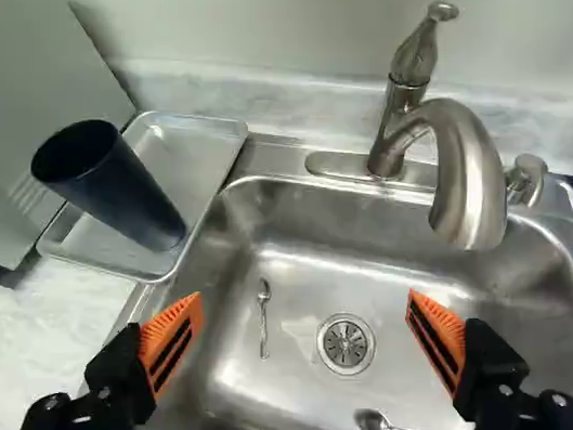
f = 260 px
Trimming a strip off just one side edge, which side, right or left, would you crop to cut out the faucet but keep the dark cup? Right
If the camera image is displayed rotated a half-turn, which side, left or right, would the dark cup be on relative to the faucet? Right
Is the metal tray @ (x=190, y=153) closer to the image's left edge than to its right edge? Yes
